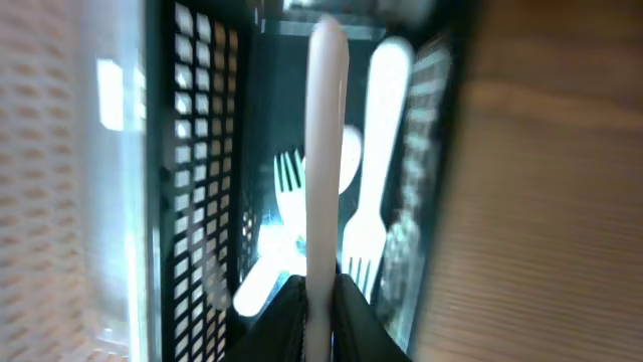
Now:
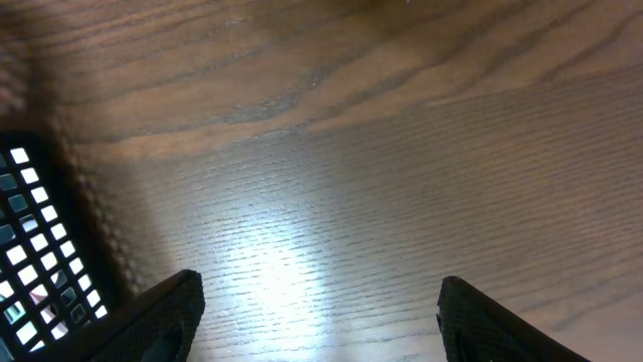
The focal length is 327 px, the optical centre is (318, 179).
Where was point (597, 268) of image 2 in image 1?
out of view
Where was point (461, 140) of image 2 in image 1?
out of view
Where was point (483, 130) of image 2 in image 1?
out of view
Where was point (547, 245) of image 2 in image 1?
out of view
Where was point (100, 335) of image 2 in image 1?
on the gripper
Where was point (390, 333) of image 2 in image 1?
out of view
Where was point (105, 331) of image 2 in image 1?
on the gripper
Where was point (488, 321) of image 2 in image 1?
on the gripper
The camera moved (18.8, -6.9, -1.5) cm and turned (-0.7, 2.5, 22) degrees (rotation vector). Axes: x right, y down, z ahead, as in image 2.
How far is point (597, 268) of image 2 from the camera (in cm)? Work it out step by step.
Same point in image 1: out of view, so can't triangulate
Estimated depth ≈ 22.3 cm
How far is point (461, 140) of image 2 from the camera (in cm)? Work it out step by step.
Same point in image 1: out of view, so can't triangulate
Estimated depth ≈ 20.2 cm
